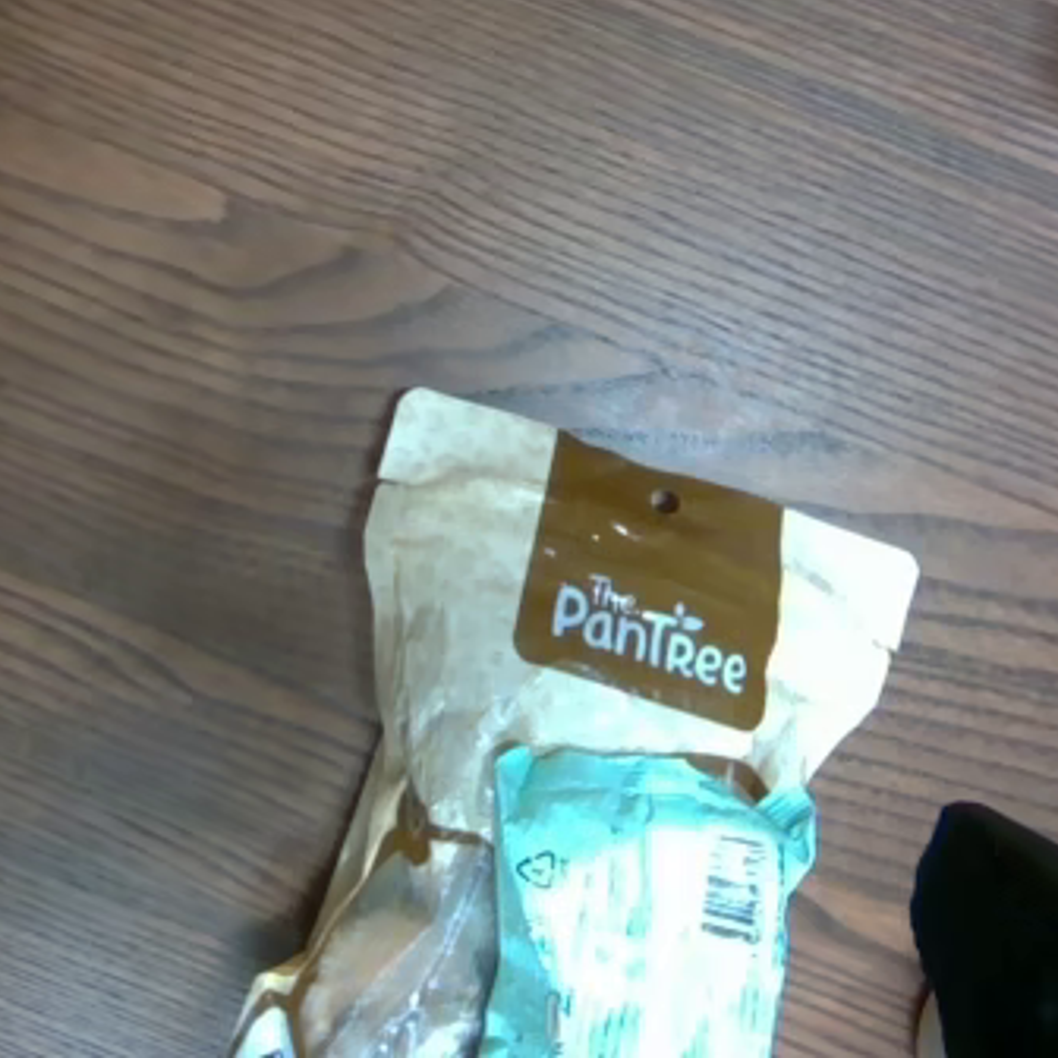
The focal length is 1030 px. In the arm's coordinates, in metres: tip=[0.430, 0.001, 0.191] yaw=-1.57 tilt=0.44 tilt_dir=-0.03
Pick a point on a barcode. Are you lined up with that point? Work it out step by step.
Barcode: pixel (732, 902)
Where the gripper would land: (384, 616)
Offset right in the image ≈ 0.081 m
Offset up in the image ≈ -0.062 m
Image right, in the arm's axes = (cos(yaw), sin(yaw)) = (cos(-1.57), sin(-1.57)) = (0.001, -1.000)
Image up, in the arm's axes = (-sin(yaw), cos(yaw)) = (1.000, 0.001)
Move = offset right × image right + offset up × image up = 0.081 × (0.001, -1.000) + (-0.062) × (1.000, 0.001) = (-0.062, -0.081) m
Target = tip + move = (0.430, 0.001) + (-0.062, -0.081) = (0.368, -0.080) m
Distance to move = √((-0.062)² + (-0.081)²) = 0.102 m
Lined up (within 0.02 m)? 0.102 ≥ 0.02, so no
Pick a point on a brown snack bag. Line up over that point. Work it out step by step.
Brown snack bag: pixel (634, 615)
Where the gripper would land: (384, 616)
Offset right in the image ≈ 0.063 m
Offset up in the image ≈ 0.001 m
Image right, in the arm's axes = (cos(yaw), sin(yaw)) = (cos(-1.57), sin(-1.57)) = (0.001, -1.000)
Image up, in the arm's axes = (-sin(yaw), cos(yaw)) = (1.000, 0.001)
Move = offset right × image right + offset up × image up = 0.063 × (0.001, -1.000) + 0.001 × (1.000, 0.001) = (0.001, -0.063) m
Target = tip + move = (0.430, 0.001) + (0.001, -0.063) = (0.431, -0.062) m
Distance to move = √(0.001² + (-0.063)²) = 0.063 m
Lined up before moving (within 0.02 m)? 0.063 ≥ 0.02, so no
